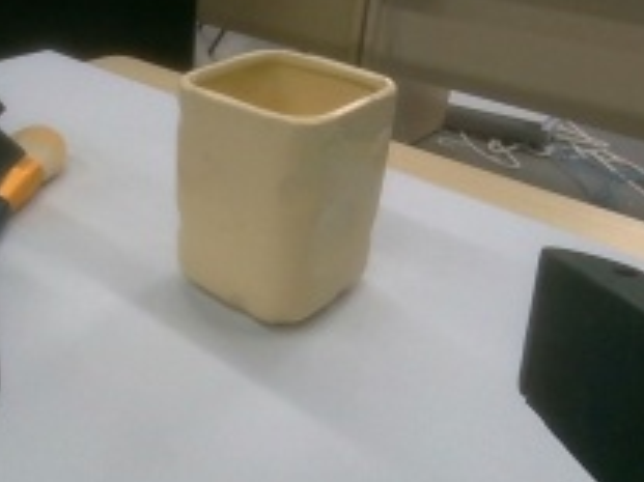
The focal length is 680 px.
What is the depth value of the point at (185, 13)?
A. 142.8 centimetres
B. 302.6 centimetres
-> A. 142.8 centimetres
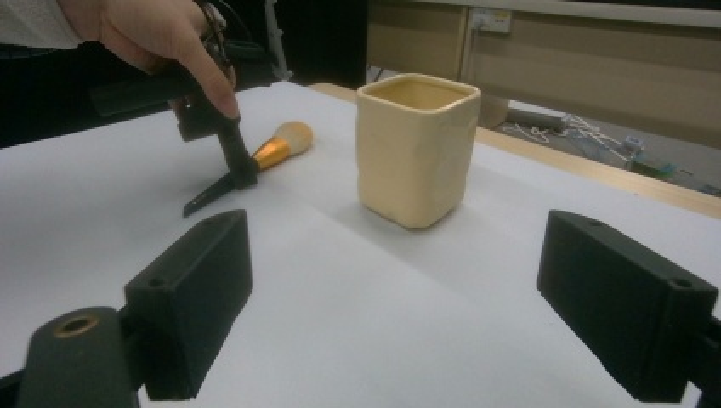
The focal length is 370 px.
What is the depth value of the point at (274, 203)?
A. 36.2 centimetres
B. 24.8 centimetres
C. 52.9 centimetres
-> A. 36.2 centimetres
